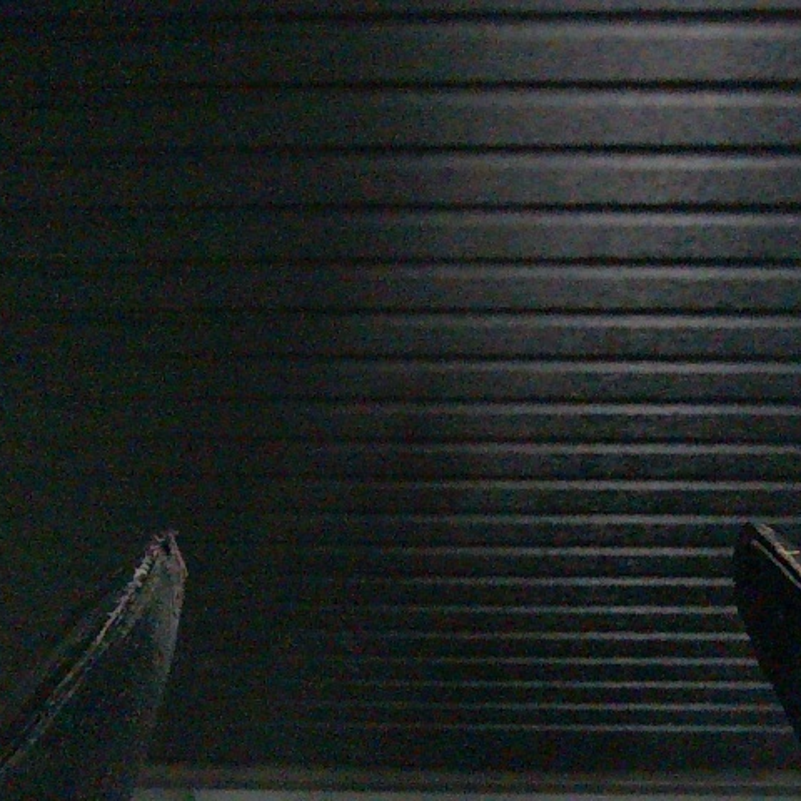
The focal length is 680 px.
Prompt: Tell me the gap between the fingertips and the checkout at (x=479, y=336). (Unit: cm)
Response: Approximately 20.7 centimeters.

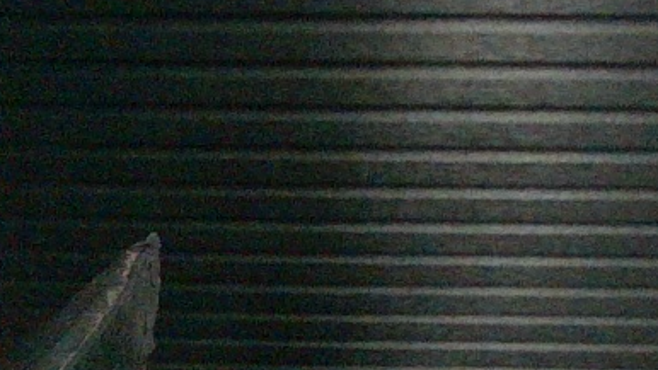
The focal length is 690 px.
Prompt: Tell me the gap between the fingertips and the checkout at (x=423, y=24). (Unit: cm)
Response: Approximately 19.6 centimeters.

